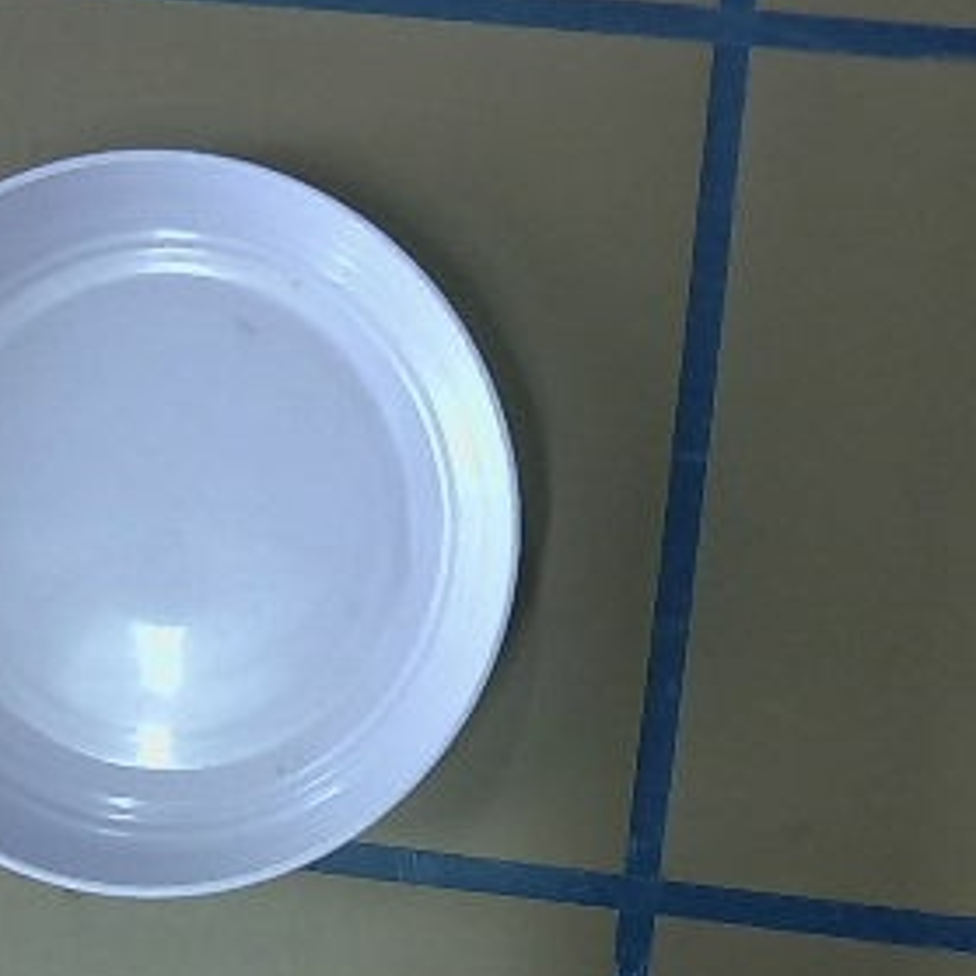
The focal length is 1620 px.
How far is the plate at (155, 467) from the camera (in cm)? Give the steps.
Actual span ≈ 19.9 cm
Edges: (150, 152), (150, 893)
Span in pixels = 893 - 152 = 741 px
Depth = focal length × actual span / span in pixels = 1620 × 19.9 / 741 = 43.5 cm
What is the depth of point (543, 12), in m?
0.446
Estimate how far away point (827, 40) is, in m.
0.440
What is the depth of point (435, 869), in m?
0.453
